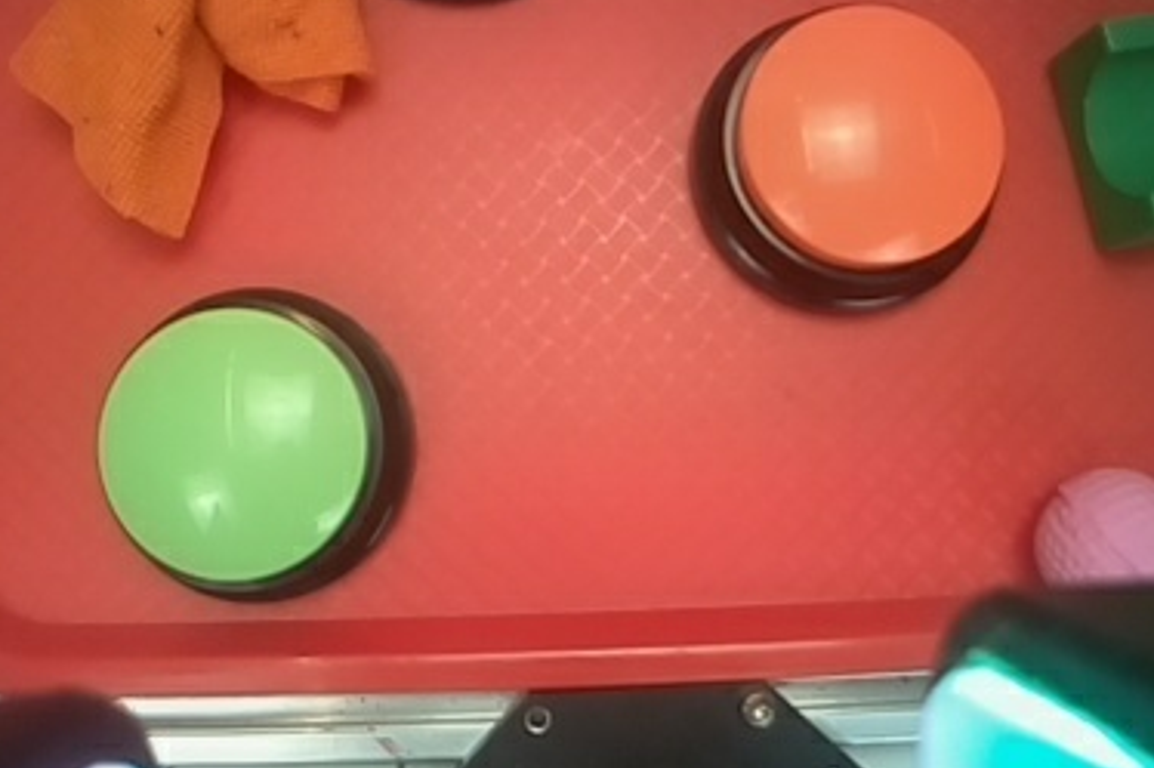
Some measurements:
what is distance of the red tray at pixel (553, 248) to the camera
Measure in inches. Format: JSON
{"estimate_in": 11.9}

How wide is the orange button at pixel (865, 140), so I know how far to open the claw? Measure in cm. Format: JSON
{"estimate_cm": 7.4}

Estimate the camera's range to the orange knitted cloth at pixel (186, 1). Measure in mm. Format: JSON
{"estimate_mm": 275}

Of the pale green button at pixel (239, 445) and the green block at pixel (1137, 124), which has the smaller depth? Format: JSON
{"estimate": "pale green button"}

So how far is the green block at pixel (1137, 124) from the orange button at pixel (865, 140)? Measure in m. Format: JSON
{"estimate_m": 0.093}

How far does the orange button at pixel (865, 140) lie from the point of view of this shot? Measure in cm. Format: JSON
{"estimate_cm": 27.1}

